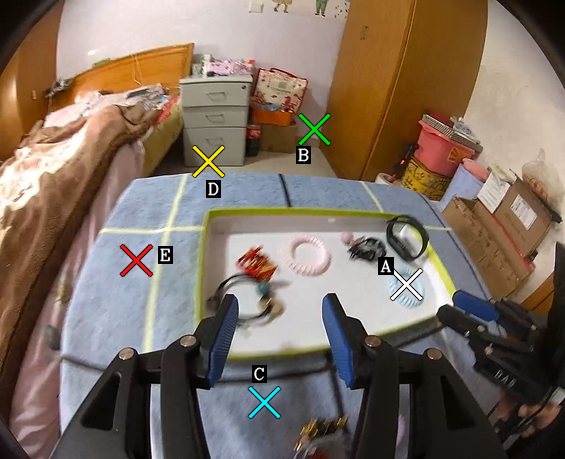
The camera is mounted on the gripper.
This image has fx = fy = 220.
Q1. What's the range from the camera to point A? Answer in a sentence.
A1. From where the picture was taken, point A is about 23.3 cm away.

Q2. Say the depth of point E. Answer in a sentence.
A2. Point E appears at a camera distance of 20.1 cm.

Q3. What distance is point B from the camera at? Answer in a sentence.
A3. From the lens, point B is about 162.1 cm away.

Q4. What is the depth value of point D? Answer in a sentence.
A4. From the viewpoint of this photo, point D is 125.3 cm away.

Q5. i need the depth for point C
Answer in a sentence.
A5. Point C appears at a camera distance of 13.6 cm.

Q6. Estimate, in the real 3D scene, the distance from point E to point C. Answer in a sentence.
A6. Going straight from point E to point C covers 19.1 cm.

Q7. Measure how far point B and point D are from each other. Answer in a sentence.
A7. Point B and point D sit about 92.8 cm from each other.

